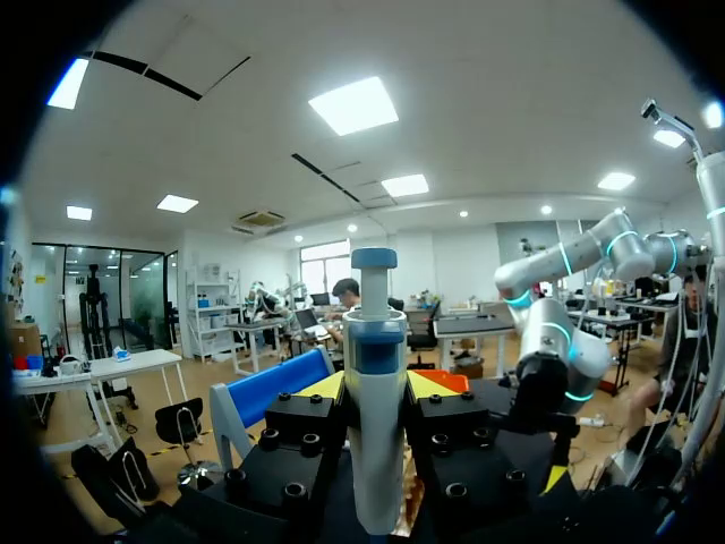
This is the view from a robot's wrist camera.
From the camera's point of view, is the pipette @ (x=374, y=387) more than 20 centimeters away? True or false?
False
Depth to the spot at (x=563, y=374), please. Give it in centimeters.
Approximately 21 centimeters.
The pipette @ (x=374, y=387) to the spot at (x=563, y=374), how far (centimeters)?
Looks like 27 centimeters.
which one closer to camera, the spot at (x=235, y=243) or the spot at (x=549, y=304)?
Closer: the spot at (x=549, y=304)
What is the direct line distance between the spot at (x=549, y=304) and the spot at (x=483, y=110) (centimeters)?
I get 213 centimeters.
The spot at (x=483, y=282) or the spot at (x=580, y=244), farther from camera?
The spot at (x=483, y=282) is the farther one.
